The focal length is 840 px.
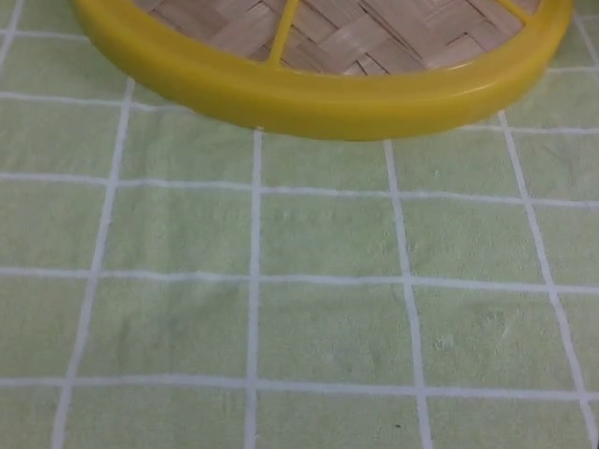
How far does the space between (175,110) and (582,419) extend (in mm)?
172

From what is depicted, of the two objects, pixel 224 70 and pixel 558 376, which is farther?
pixel 224 70

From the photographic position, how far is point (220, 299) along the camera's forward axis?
0.250m

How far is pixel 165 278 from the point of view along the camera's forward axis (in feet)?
0.828

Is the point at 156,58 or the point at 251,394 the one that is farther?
the point at 156,58

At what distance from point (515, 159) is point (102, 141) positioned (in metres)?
0.147

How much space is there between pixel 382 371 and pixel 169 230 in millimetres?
81

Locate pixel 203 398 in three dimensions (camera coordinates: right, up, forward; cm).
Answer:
(-2.6, -4.7, 22.7)

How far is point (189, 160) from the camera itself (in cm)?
28.8

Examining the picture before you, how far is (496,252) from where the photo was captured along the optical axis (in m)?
0.274

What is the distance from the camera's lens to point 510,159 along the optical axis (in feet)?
1.002

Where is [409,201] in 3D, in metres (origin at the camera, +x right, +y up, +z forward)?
(0.038, 0.008, 0.286)

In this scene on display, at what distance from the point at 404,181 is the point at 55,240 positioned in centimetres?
11.7

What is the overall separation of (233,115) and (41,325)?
0.340 ft

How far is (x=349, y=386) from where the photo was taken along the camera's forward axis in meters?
0.234

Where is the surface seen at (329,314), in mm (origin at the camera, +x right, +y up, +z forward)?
(9, -27, 250)

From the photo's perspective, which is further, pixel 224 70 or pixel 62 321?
pixel 224 70

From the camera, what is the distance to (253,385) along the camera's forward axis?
23.1 cm

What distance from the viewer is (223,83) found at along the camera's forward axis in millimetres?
294

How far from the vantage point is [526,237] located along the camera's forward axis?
28.0cm

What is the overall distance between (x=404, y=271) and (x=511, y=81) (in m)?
0.099
